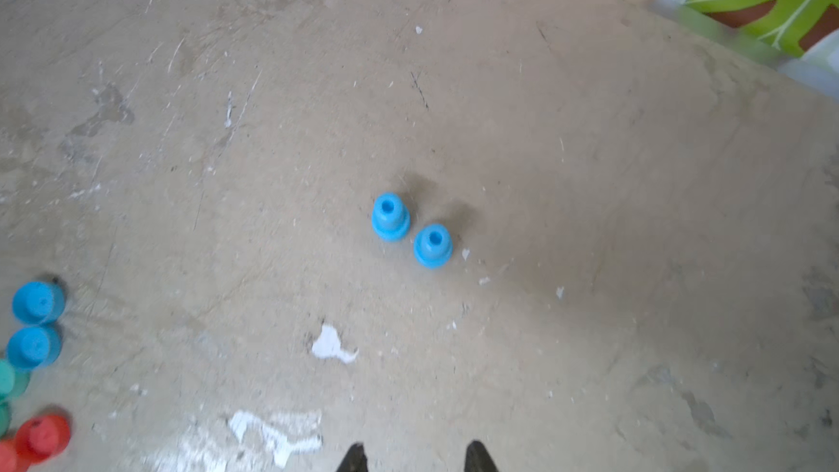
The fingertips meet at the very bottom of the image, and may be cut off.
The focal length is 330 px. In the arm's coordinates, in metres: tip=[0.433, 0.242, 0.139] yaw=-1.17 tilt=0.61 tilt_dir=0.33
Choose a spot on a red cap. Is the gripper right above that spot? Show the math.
Red cap: at (42, 437)
Spot straight below the gripper: (406, 386)
Offset right in the image ≈ -0.230 m
Offset up in the image ≈ -0.031 m
Image right, in the arm's axes = (cos(yaw), sin(yaw)) = (cos(-1.17), sin(-1.17)) = (0.390, -0.921)
Image up, in the arm's axes = (-sin(yaw), cos(yaw)) = (0.921, 0.390)
Move = offset right × image right + offset up × image up = -0.230 × (0.390, -0.921) + (-0.031) × (0.921, 0.390) = (-0.118, 0.200) m
Goal = tip + move = (0.433, 0.242) + (-0.118, 0.200) = (0.315, 0.442) m
Distance to move = √((-0.118)² + 0.200²) = 0.232 m
Lined up (within 0.02 m)? 0.232 ≥ 0.02, so no
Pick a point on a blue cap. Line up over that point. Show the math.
Blue cap: at (389, 214)
Spot straight below the gripper: (406, 386)
Offset right in the image ≈ -0.013 m
Offset up in the image ≈ 0.098 m
Image right, in the arm's axes = (cos(yaw), sin(yaw)) = (cos(-1.17), sin(-1.17)) = (0.390, -0.921)
Image up, in the arm's axes = (-sin(yaw), cos(yaw)) = (0.921, 0.390)
Move = offset right × image right + offset up × image up = -0.013 × (0.390, -0.921) + 0.098 × (0.921, 0.390) = (0.085, 0.050) m
Goal = tip + move = (0.433, 0.242) + (0.085, 0.050) = (0.518, 0.292) m
Distance to move = √(0.085² + 0.050²) = 0.099 m
Lined up before moving (within 0.02 m)? 0.099 ≥ 0.02, so no
